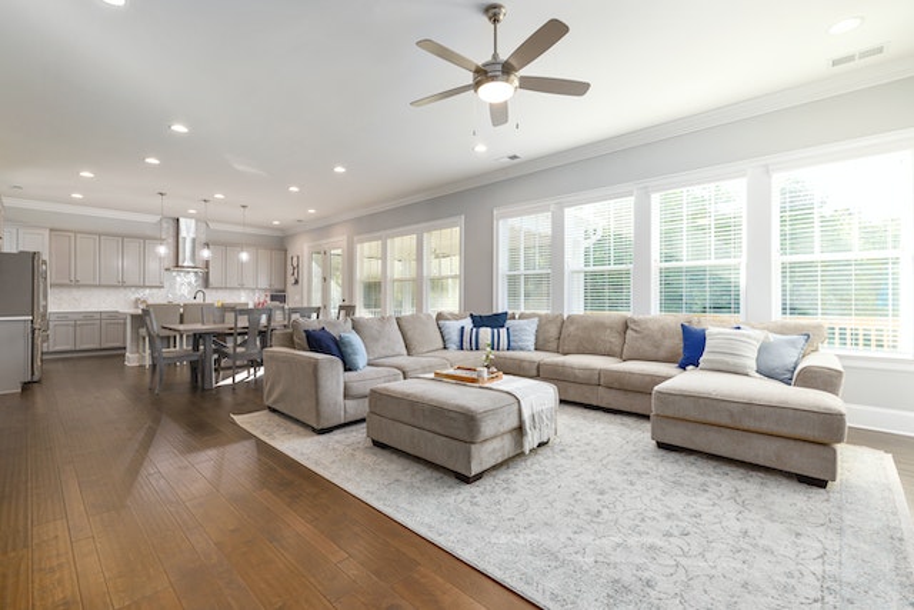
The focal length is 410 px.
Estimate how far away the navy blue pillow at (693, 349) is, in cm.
373.2
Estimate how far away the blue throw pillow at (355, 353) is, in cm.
370.5
